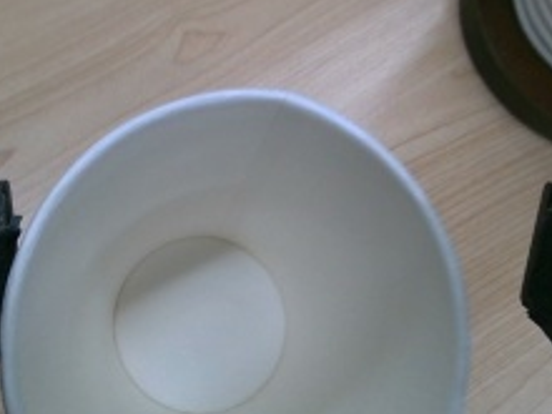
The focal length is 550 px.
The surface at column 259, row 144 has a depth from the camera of 10.6 cm.
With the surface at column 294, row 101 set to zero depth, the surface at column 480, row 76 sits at 11.9 cm.
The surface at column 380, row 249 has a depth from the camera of 10.7 cm.
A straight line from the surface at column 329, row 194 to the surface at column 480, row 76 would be 12.9 cm long.
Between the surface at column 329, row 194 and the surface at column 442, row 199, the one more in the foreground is the surface at column 329, row 194.
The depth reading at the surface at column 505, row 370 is 18.8 cm.
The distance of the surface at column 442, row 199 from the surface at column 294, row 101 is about 11.9 cm.
